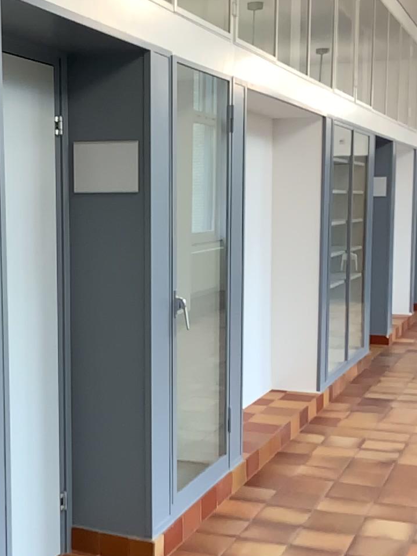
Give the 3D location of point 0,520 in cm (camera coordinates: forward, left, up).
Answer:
(265, 61, -71)

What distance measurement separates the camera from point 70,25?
3433mm

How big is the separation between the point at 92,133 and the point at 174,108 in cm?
69

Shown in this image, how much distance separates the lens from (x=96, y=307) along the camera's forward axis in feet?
12.8

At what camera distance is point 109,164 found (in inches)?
152

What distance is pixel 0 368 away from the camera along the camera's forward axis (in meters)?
2.65

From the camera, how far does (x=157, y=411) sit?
388 cm

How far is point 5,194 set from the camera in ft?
11.6

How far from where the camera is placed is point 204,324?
4863 millimetres

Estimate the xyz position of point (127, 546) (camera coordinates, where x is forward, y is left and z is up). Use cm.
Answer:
(398, 36, -117)

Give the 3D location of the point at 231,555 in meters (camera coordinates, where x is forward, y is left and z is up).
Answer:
(4.02, -0.10, -1.21)

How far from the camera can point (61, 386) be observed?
3926 millimetres

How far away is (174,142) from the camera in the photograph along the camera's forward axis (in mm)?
4341
